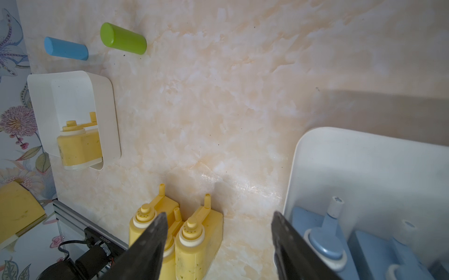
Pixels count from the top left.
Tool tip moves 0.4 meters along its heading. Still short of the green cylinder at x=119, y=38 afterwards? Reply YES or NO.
NO

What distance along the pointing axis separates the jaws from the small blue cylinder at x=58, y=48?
262 millimeters

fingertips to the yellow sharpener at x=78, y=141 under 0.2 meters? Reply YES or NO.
NO

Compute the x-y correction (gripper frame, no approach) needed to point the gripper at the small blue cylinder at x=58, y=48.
303 millimeters left, 92 millimeters up

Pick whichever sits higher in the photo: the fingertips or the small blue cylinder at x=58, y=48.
the small blue cylinder at x=58, y=48

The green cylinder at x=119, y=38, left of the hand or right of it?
left

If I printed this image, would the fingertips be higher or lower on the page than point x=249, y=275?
higher

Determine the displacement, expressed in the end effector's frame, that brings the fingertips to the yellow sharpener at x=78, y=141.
257 millimeters left, 49 millimeters down, 184 millimeters forward

